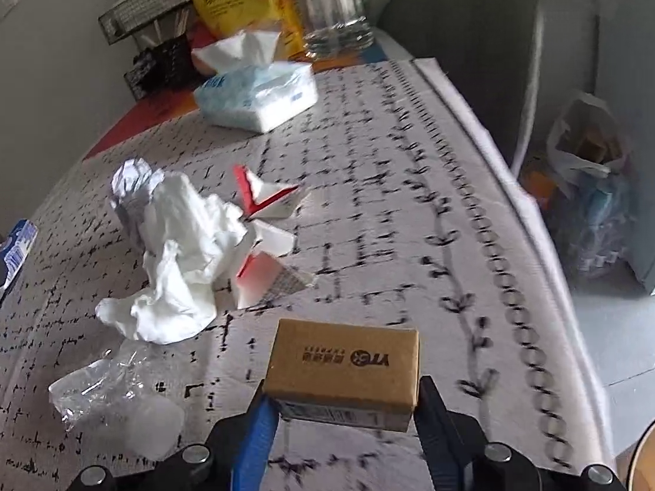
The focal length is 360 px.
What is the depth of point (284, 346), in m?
0.11
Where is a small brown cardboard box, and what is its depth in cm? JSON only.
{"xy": [344, 366], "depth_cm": 10.4}
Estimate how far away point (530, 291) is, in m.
0.18
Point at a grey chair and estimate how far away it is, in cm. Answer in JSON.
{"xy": [468, 20], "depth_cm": 62.5}
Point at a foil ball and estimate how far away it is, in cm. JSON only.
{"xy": [133, 178], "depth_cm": 24.7}
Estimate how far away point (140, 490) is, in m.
0.07
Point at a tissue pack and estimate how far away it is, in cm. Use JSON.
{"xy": [256, 93], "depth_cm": 33.2}
